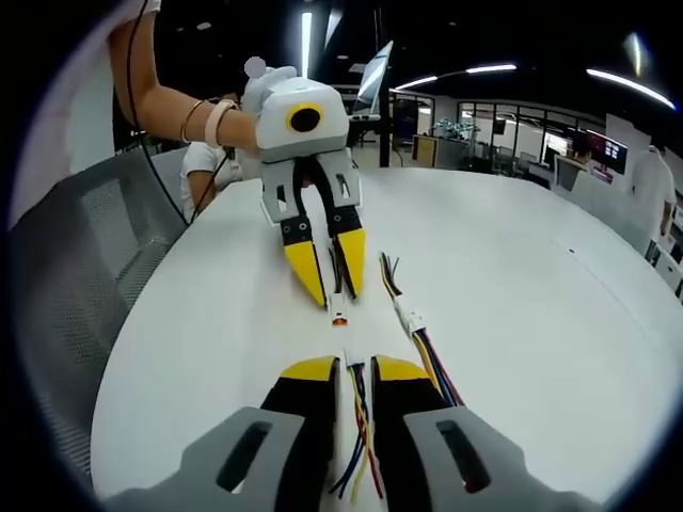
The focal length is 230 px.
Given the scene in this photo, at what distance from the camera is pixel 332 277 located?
19.2 cm

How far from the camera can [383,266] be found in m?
0.200

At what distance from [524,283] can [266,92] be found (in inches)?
11.50

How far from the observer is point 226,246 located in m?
0.238

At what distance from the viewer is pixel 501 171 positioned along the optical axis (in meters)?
4.078

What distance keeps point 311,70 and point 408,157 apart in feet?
11.401

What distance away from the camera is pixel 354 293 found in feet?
0.533

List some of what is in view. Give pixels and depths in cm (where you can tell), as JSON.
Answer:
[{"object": "spare cable", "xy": [410, 319]}, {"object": "small connector", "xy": [338, 316], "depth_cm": 15.2}, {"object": "grey chair", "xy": [75, 288]}]

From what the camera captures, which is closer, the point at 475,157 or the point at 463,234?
the point at 463,234

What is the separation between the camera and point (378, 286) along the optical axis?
18.3 cm

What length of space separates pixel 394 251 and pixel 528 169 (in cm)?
491.2

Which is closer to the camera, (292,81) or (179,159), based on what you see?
(292,81)

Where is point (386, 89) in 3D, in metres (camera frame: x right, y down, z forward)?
(0.110, -0.496, 0.513)

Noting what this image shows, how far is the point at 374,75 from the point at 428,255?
0.620m

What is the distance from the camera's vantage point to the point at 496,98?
3817 mm

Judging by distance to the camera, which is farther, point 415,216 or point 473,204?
point 473,204

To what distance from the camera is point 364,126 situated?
533mm

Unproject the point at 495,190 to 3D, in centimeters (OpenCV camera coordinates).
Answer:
(39.0, -18.2, 48.6)
